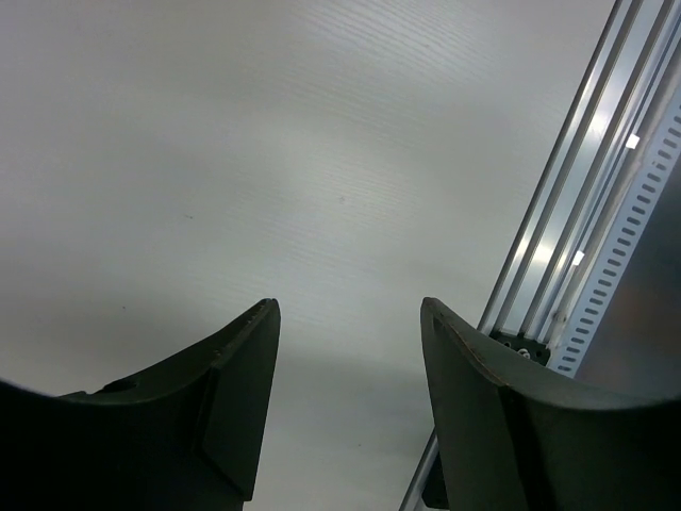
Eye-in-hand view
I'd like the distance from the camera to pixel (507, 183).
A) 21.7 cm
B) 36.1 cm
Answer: B
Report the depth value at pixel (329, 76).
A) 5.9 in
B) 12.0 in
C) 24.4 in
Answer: B
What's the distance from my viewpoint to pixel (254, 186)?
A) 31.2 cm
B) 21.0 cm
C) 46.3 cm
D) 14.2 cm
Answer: A
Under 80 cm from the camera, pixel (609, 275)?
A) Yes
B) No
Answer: A
